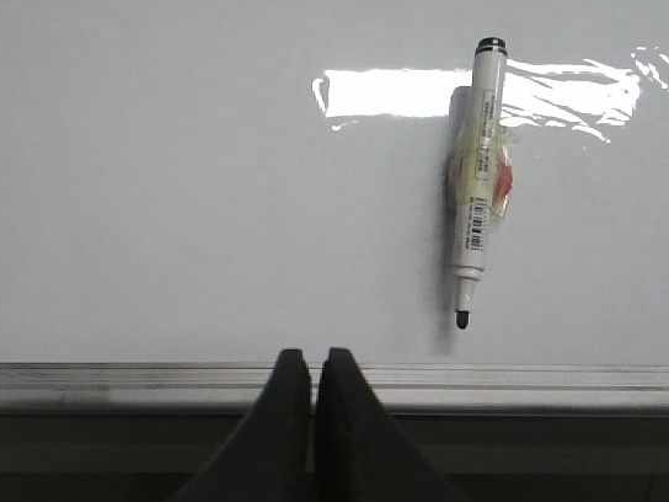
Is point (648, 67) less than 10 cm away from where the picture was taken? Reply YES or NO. NO
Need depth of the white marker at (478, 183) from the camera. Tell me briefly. Maybe 27.5 cm.
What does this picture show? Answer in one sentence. A white marker with a black tip lies on a shiny pale surface with a small clear and red item partly behind it, and dark gripper fingers show at the bottom edge.
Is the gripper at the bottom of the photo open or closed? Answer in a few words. It looks closed.
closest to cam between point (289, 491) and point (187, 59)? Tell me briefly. The closer one is point (289, 491).
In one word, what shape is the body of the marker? Cylindrical
